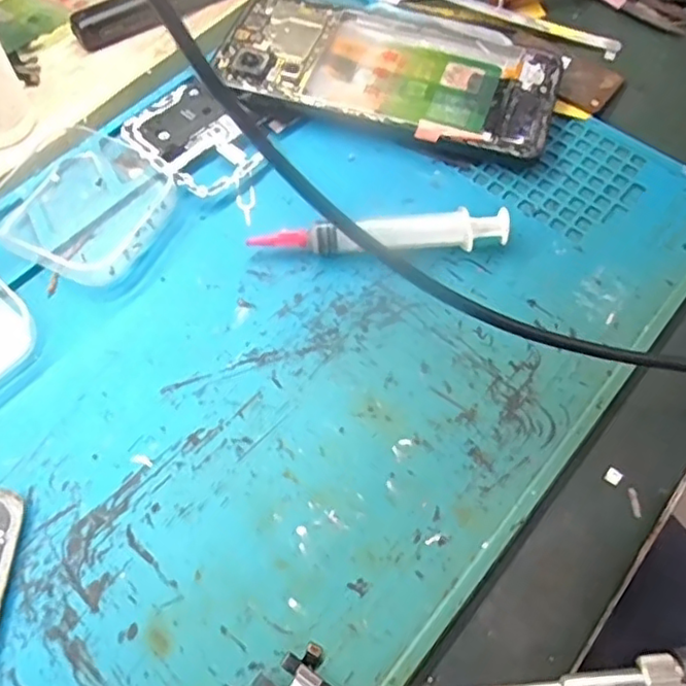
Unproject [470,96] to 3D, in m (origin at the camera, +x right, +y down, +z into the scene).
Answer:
(0.059, -0.115, 0.308)

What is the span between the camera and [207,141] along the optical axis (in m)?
0.296

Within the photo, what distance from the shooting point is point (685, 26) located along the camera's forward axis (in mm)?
350

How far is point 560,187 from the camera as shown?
29.3 centimetres

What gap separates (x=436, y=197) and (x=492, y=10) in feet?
0.417

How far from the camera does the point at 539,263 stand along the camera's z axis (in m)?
0.272

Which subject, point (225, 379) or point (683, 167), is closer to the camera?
point (225, 379)

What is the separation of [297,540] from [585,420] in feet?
0.367

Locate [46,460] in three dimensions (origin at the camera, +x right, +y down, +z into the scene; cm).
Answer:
(-10.4, 4.2, 22.8)

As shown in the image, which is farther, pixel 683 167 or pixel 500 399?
pixel 683 167

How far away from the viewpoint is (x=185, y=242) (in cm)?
27.6

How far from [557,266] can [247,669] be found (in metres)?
0.191

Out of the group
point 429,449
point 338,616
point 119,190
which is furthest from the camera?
point 119,190

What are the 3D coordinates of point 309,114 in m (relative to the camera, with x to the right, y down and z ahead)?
(-0.015, -0.105, 0.301)

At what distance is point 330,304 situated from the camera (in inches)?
10.32

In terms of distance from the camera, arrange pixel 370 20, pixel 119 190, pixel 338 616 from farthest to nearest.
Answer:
pixel 370 20, pixel 119 190, pixel 338 616

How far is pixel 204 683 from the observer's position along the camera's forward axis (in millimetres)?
195

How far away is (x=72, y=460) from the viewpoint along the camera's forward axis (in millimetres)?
228

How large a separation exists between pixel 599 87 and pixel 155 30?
0.232 m

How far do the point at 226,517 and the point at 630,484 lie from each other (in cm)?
14.1

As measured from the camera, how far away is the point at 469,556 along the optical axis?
0.214m

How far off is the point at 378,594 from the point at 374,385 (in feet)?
0.244

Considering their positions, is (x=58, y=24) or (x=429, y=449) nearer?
(x=429, y=449)
